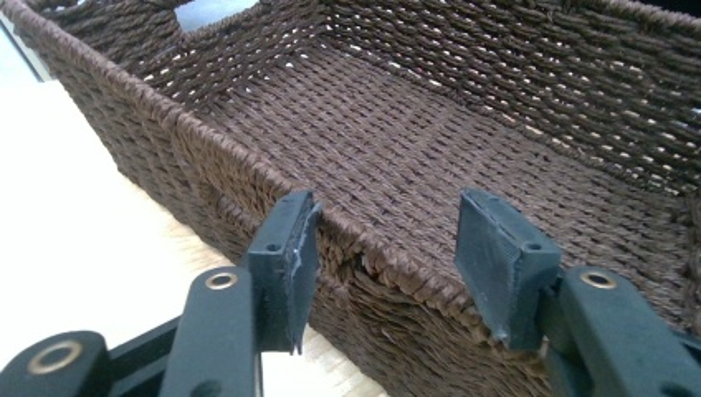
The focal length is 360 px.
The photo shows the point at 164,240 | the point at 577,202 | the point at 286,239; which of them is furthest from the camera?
the point at 577,202

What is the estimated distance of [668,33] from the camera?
0.227 metres

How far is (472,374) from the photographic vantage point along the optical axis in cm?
11.2

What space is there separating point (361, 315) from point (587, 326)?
99 millimetres

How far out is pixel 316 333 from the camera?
203mm

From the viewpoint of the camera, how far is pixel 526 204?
260 millimetres

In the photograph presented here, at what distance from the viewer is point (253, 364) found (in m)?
0.050

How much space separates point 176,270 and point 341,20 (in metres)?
0.292

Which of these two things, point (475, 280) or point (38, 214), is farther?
point (38, 214)

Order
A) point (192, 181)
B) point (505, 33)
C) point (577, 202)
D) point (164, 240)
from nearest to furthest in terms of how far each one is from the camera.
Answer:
point (192, 181) < point (164, 240) < point (577, 202) < point (505, 33)

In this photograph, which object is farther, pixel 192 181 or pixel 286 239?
pixel 192 181

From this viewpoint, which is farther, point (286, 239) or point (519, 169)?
point (519, 169)

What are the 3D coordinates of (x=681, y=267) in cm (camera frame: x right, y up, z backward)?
(21.1, -4.4, -22.7)

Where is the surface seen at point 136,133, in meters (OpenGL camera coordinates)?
(-0.117, 0.036, -0.195)

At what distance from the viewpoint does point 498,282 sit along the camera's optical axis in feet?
0.260

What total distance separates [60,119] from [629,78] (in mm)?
456

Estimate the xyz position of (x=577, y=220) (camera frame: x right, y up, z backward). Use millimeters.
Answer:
(160, -16, -251)

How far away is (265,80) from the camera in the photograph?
34.6cm

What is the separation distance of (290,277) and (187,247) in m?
0.187

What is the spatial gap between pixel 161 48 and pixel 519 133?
0.985 ft

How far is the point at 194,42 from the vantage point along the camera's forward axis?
11.49 inches

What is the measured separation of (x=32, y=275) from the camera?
21.6 cm

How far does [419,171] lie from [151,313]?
203 millimetres
